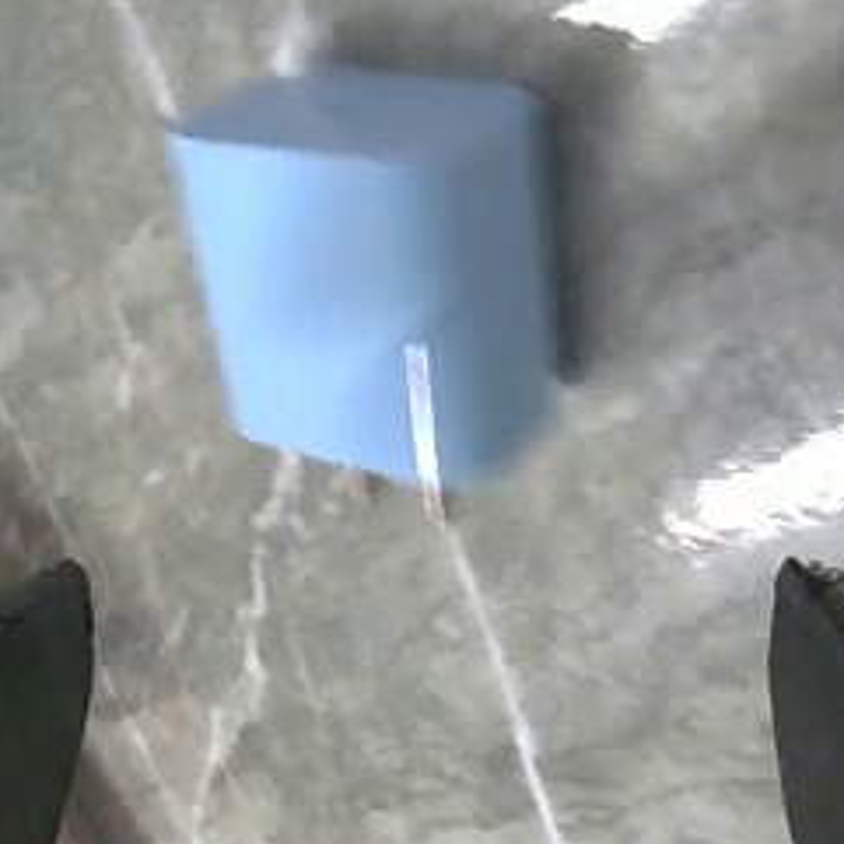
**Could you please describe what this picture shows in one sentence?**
A plain blue block with a rounded side rests on a glossy grey marble-look surface, with the dark tips of a gripper showing at the left and right edges.

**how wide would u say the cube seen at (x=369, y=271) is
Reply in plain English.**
4.3 centimetres or so.

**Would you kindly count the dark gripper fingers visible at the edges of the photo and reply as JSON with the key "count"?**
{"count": 2}

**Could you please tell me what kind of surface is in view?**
A shiny grey, marble-look surface with white veins

